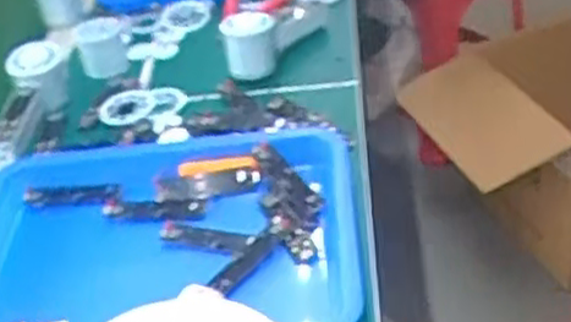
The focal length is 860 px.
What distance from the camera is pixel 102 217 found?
773 mm

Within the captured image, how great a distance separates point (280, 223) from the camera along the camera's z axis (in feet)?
2.401

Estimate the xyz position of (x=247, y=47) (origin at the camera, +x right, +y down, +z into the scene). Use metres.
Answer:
(-0.041, -0.123, 0.935)

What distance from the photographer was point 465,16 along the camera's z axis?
6.411 ft

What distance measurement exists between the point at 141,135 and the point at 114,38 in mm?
181

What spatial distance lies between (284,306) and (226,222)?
4.65 inches

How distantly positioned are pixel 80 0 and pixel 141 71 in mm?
181

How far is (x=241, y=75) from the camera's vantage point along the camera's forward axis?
95.0 cm

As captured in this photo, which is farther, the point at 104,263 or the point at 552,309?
the point at 552,309

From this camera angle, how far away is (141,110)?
0.895 m

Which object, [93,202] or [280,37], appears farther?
[280,37]

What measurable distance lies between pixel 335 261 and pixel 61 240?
24.3cm

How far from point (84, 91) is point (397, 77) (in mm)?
1150

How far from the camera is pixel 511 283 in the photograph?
1.580 m

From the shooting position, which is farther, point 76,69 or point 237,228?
point 76,69

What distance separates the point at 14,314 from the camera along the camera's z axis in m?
0.696

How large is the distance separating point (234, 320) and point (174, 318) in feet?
0.133

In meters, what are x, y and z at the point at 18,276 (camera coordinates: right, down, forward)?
(-0.225, 0.097, 0.727)

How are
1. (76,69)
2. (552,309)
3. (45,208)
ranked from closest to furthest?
(45,208) → (76,69) → (552,309)

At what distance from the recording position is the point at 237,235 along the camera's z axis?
28.80 inches

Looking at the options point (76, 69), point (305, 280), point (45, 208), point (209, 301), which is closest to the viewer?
point (209, 301)

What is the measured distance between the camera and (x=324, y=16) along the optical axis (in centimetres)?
102.4

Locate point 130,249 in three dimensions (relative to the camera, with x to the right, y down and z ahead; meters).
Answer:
(-0.133, 0.075, 0.739)
